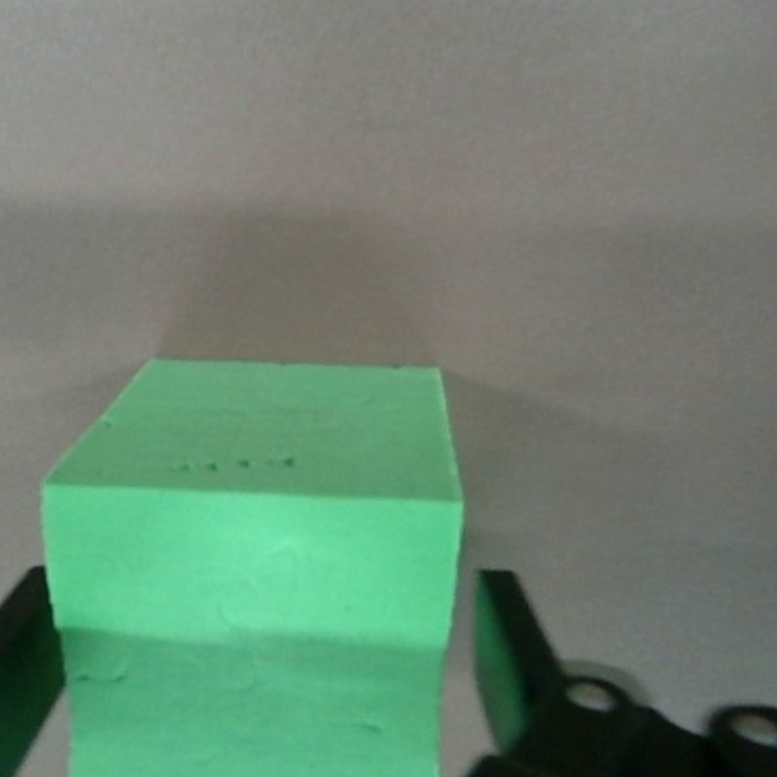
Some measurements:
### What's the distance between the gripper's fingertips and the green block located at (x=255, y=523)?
approx 59 millimeters

